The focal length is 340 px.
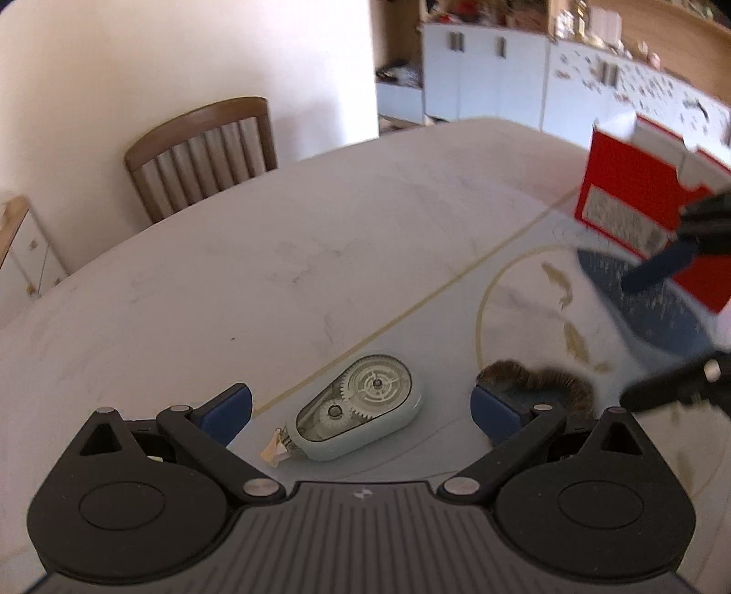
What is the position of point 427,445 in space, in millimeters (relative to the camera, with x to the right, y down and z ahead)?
(35, 76, 172)

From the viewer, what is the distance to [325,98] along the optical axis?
42.04 inches

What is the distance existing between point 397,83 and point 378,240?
2770 mm

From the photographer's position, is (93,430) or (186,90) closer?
(93,430)

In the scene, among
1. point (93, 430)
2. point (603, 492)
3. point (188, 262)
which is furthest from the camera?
point (188, 262)

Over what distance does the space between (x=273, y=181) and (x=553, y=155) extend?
0.424 m

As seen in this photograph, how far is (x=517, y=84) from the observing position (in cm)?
167.2

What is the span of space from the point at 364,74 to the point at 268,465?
1.348 m

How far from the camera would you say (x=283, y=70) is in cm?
90.9

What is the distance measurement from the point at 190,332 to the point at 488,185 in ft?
1.136

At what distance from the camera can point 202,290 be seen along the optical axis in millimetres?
271

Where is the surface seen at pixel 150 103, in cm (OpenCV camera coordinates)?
(-59.4, -57.0, 70.5)

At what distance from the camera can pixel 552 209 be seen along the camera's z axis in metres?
0.328

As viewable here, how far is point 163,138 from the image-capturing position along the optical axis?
727 mm

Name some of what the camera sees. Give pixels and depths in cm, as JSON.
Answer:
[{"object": "tape dispenser", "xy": [360, 406], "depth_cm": 17.6}, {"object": "table", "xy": [319, 256], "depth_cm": 29.0}]

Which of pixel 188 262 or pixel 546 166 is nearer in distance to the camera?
pixel 188 262

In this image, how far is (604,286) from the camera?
0.797 ft

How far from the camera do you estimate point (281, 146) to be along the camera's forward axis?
3.544 feet
